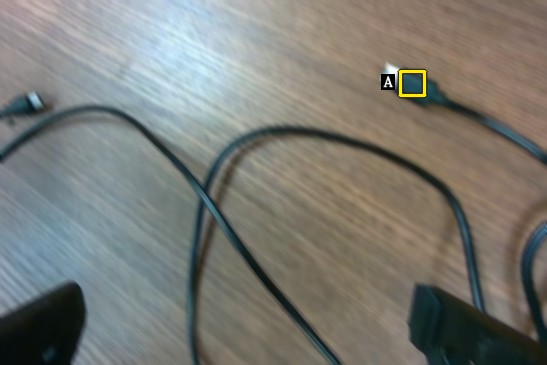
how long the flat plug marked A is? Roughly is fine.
3cm.

